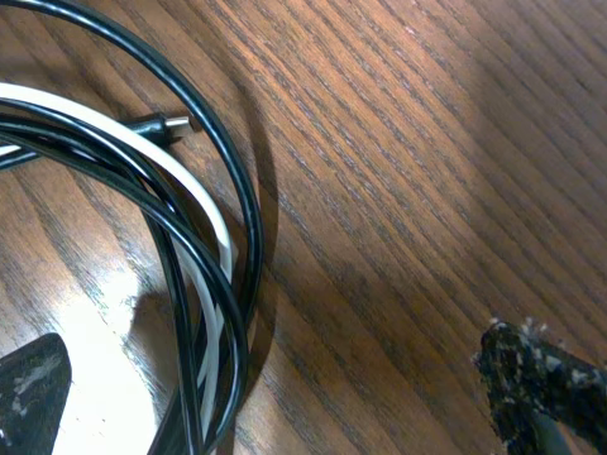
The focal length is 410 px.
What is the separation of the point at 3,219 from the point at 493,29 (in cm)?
15.4

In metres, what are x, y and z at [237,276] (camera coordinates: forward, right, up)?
(0.115, -0.019, -0.014)

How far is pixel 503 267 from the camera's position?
0.386 ft

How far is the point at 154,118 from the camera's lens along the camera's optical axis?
11.5 centimetres

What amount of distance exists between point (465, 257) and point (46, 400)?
0.358 feet

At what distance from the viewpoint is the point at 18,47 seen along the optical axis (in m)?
0.117

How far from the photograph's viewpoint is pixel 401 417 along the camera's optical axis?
0.376 ft

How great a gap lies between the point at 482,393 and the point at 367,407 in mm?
35

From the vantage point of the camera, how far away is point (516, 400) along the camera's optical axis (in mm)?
78

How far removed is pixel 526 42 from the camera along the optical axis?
0.399 feet

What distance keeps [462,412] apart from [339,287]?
1.85 inches

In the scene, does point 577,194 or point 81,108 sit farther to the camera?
point 577,194

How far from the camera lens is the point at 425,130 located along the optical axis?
119 millimetres

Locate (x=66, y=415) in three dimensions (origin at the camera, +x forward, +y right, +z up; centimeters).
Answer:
(11.2, -6.8, -5.4)

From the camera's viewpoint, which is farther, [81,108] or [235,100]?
[235,100]

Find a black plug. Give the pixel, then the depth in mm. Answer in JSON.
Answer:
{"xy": [165, 125], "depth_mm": 114}

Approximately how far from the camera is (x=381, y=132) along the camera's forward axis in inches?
4.68
